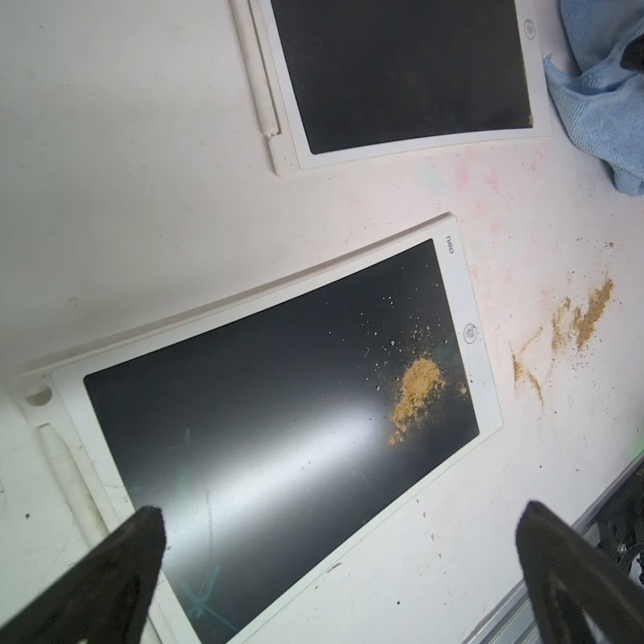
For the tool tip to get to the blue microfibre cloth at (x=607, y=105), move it 0.226 m right, 0.100 m up and 0.286 m forward.
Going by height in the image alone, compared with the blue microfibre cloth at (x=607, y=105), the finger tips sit lower.
